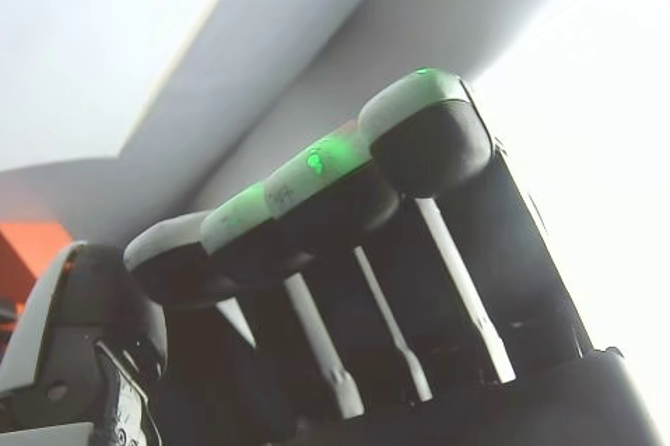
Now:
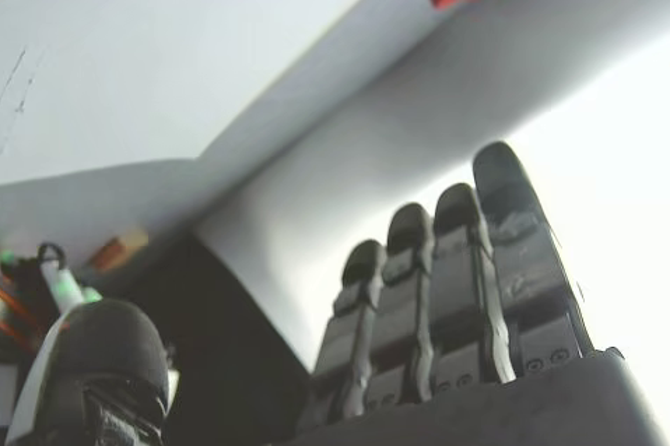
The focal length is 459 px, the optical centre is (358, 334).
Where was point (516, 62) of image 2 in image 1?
[446, 24]
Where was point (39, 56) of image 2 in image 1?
out of view
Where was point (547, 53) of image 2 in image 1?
[476, 10]
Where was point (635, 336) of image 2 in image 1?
[613, 298]
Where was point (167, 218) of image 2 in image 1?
[118, 232]
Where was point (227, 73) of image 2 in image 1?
[114, 52]
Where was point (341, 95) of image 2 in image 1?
[275, 83]
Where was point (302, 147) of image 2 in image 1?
[248, 145]
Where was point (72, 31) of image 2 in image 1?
out of view
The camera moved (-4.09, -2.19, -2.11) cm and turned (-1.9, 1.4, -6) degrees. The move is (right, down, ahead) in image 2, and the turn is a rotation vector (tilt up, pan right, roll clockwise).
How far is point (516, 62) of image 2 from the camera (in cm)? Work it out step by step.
In image 1: (446, 24)
Lens distortion: small
Corrected for the turn = (446, 24) rotated by (1.9, -1.4, 6) degrees = (470, 14)
Parallax in y = 14 - 62 = -48 px
Pixels from centre = 14 - 334 = -320 px
Depth = (focal length * move down - pixels from centre * move ahead) / parallax = (459 * (-2.19) - (-320) * (-2.11)) / (-48) = (-1005.21 - 675.2) / (-48) = -1680.41 / (-48) = 35.0 cm
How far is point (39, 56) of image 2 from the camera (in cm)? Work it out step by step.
In image 1: out of view, so can't triangulate
Depth ~ 14.9 cm
